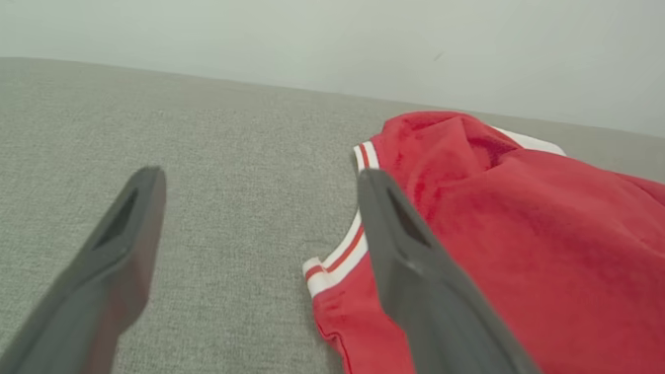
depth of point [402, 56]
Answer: approximately 0.673 m
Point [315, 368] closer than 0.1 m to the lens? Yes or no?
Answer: no
